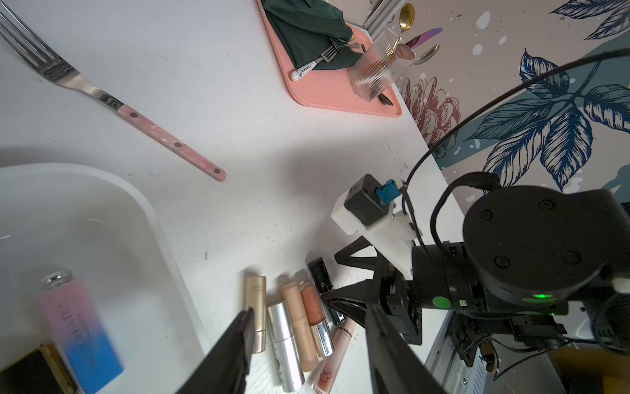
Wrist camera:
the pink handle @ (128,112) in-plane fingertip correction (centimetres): 18.2 to the left; 5.5 up
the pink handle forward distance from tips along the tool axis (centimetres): 16.7
